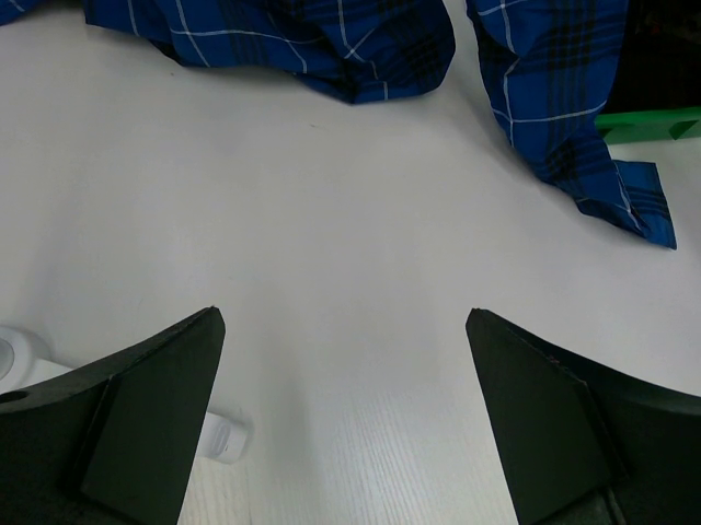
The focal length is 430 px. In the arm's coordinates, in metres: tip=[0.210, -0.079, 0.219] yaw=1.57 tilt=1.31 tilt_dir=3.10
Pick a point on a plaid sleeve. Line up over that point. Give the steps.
Plaid sleeve: at (549, 51)
Spot straight below the gripper: (309, 403)
Error right in the image ≈ 0.187 m
Error up in the image ≈ 0.284 m
Image right, in the arm's axes = (cos(yaw), sin(yaw)) = (cos(1.57), sin(1.57)) = (0.001, 1.000)
Image up, in the arm's axes = (-sin(yaw), cos(yaw)) = (-1.000, 0.001)
Move = error right * image right + error up * image up = 0.187 * (0.001, 1.000) + 0.284 * (-1.000, 0.001) = (-0.284, 0.187) m
Target = tip + move = (0.210, -0.079) + (-0.284, 0.187) = (-0.074, 0.108) m
Length of the move = sqrt((-0.284)^2 + 0.187^2) = 0.340 m
Lined up already (within 0.02 m)? 0.340 >= 0.02, so no
